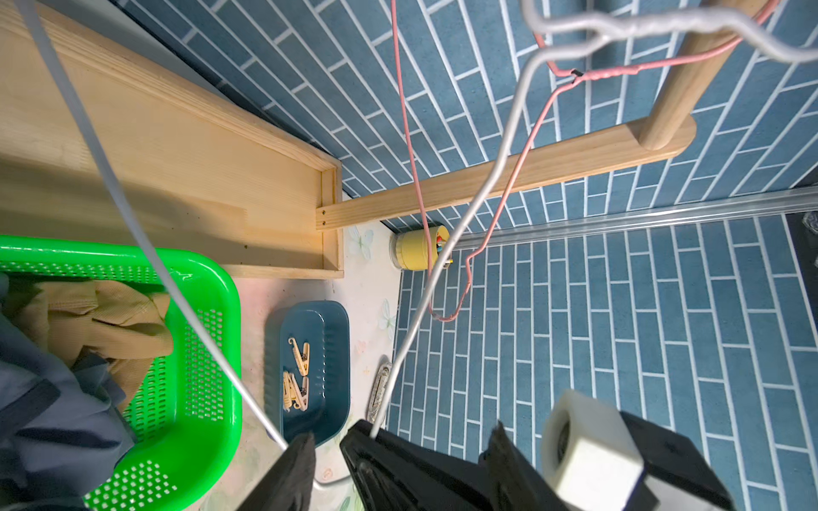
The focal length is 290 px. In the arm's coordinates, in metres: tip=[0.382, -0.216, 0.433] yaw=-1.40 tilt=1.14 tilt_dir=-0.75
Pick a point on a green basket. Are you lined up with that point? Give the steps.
Green basket: at (183, 414)
Spot straight below the gripper: (70, 353)
Gap right in the image ≈ 0.114 m
Gap up in the image ≈ -0.092 m
Image right, in the arm's axes = (cos(yaw), sin(yaw)) = (cos(-1.40), sin(-1.40)) = (0.170, -0.985)
Image up, in the arm's axes = (-sin(yaw), cos(yaw)) = (0.985, 0.170)
Move = gap right · image right + gap up · image up = 0.114 · (0.170, -0.985) + (-0.092) · (0.985, 0.170) = (-0.071, -0.128) m
Target = tip + move = (0.382, -0.216) + (-0.071, -0.128) = (0.311, -0.344) m
Length of the move = √((-0.071)² + (-0.128)²) = 0.146 m
Lined up (within 0.02 m)? 0.146 ≥ 0.02, so no
